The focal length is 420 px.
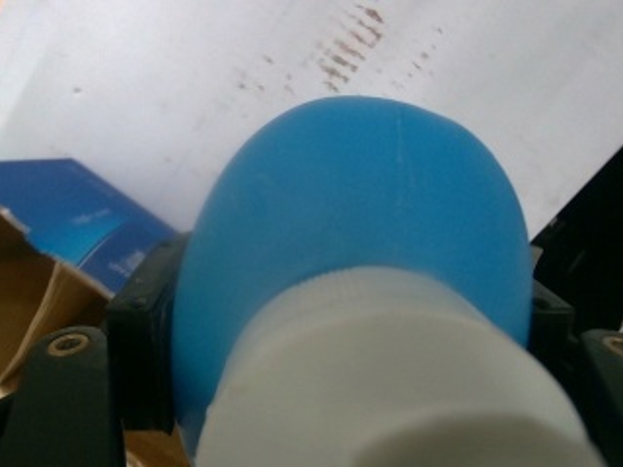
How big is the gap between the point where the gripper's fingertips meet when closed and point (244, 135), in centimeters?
28.6

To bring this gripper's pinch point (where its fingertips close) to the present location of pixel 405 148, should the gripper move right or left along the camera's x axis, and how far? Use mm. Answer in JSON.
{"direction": "right", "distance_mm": 19}

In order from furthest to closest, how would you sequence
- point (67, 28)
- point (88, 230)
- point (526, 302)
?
1. point (67, 28)
2. point (88, 230)
3. point (526, 302)

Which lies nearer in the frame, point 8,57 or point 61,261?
point 61,261

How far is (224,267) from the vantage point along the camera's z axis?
8.4cm

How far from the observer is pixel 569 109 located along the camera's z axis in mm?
383

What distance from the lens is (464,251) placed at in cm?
8.5

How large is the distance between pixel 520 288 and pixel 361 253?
0.120 feet

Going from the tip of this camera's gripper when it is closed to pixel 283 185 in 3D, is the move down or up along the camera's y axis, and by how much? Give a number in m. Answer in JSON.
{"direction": "up", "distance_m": 0.017}

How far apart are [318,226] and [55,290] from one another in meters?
0.225

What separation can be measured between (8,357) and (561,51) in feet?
1.602

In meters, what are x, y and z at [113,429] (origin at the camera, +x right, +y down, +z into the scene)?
(-0.030, 0.029, 0.061)

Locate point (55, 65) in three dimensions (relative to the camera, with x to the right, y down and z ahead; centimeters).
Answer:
(-22.8, -15.1, 35.7)

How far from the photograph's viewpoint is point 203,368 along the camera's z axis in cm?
8.4

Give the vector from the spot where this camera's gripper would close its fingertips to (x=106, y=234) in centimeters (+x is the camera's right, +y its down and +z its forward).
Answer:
(-14.7, -0.7, 17.8)

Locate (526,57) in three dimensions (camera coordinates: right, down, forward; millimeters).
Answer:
(180, -149, 371)

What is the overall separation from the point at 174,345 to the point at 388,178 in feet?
0.186

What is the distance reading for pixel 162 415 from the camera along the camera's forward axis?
0.088m

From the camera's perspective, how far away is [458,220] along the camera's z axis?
0.086m

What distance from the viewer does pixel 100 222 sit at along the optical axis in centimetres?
30.1

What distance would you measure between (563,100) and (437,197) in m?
0.368

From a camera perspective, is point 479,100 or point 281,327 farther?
point 479,100

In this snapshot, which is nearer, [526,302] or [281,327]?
[281,327]

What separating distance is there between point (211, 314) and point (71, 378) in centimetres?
2.7

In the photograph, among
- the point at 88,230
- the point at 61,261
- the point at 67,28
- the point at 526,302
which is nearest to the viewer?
the point at 526,302

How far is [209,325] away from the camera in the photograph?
0.083m

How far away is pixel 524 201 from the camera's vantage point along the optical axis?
400 mm
